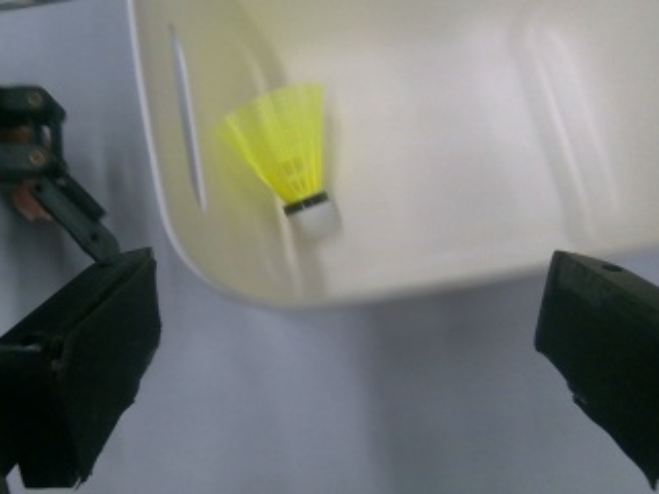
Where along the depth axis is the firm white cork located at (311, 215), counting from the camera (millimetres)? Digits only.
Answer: 252
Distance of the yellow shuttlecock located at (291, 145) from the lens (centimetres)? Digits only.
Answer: 25.3
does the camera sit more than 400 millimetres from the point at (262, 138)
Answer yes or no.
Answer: No
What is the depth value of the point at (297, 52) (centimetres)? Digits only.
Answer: 29.8
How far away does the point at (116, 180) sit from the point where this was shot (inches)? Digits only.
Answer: 11.0
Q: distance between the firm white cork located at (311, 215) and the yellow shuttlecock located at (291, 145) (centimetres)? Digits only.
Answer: 4.2
